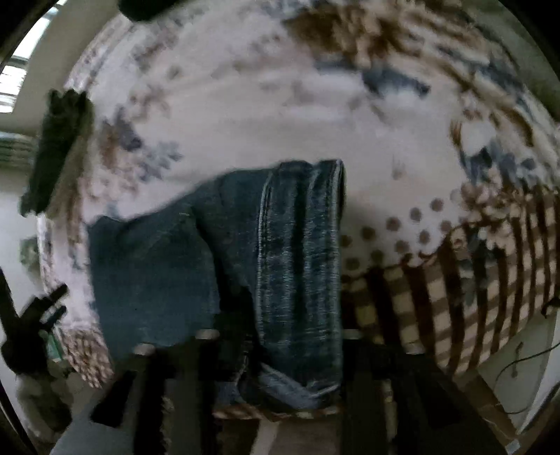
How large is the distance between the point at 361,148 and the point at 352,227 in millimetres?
63

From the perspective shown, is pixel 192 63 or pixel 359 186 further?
pixel 192 63

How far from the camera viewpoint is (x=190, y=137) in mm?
207

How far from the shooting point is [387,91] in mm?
136

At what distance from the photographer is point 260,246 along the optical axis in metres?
0.09

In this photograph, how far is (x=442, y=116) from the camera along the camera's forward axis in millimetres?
122

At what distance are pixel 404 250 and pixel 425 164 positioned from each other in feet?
0.23

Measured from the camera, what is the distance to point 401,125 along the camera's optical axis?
13.7 centimetres

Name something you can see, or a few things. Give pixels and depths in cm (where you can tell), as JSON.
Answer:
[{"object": "floral bedspread", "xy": [245, 116], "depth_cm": 18.3}, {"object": "dark garment", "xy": [56, 151]}]

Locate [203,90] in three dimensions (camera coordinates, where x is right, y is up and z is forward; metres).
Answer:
(-0.088, 0.173, 0.199)

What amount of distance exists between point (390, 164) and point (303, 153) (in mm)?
71

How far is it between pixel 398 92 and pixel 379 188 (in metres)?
0.09

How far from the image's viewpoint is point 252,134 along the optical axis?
182mm

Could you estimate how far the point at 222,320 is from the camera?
0.314 ft

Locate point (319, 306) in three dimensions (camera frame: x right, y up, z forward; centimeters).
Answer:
(1.5, -2.6, 7.7)

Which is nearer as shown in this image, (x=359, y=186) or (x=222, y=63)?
(x=359, y=186)

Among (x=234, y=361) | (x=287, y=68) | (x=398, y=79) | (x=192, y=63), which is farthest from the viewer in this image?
(x=192, y=63)

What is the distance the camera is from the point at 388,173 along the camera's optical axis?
0.14 m
